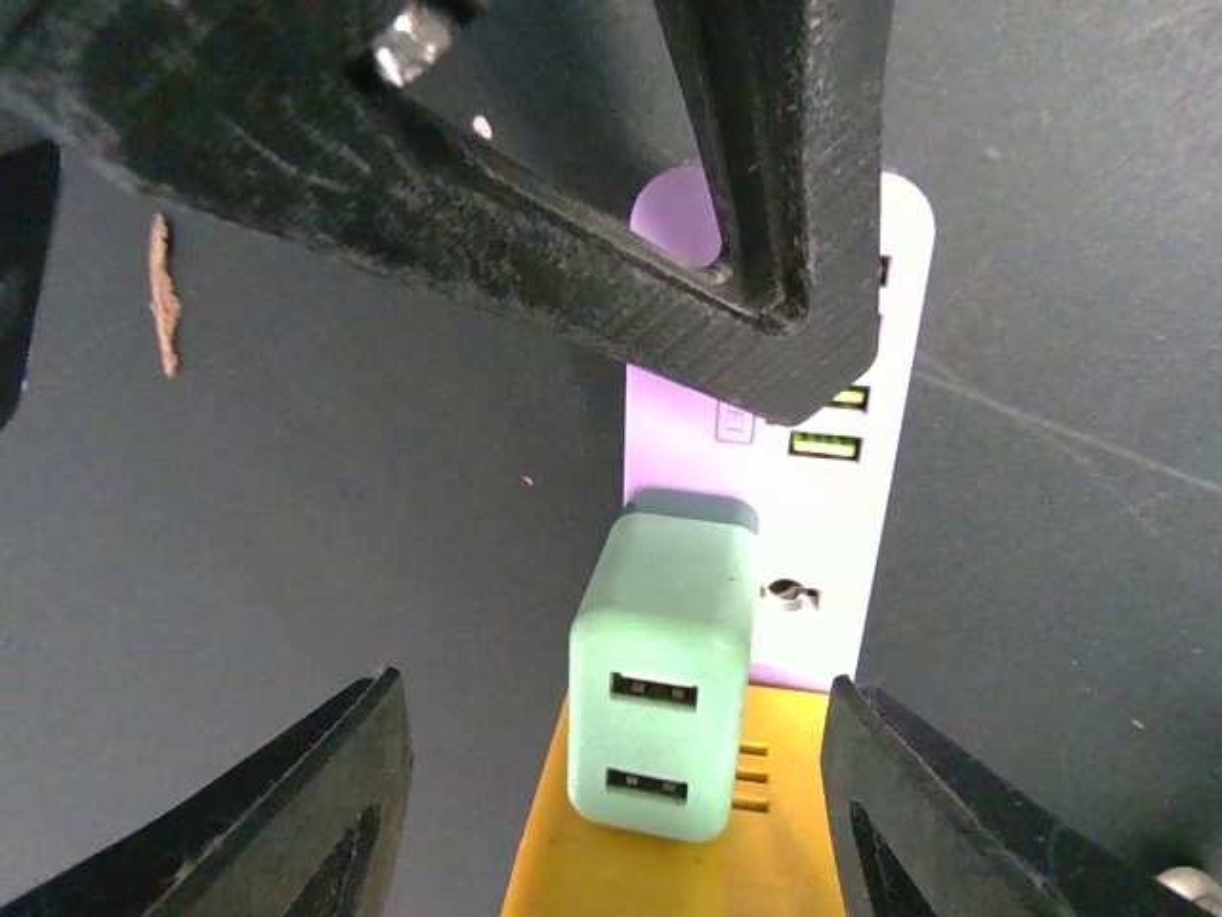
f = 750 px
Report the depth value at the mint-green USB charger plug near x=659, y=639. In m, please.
0.102 m
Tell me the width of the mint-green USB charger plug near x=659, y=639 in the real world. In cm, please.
2.5 cm
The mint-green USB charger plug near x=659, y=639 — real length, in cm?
5.7 cm
